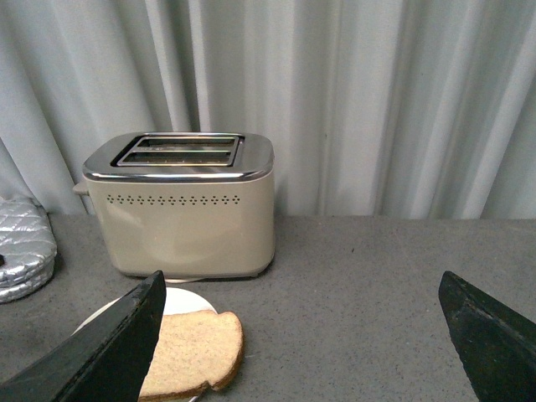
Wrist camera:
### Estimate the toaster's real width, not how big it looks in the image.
Around 23.8 centimeters.

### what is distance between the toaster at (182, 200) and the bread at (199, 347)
Around 17.5 centimeters.

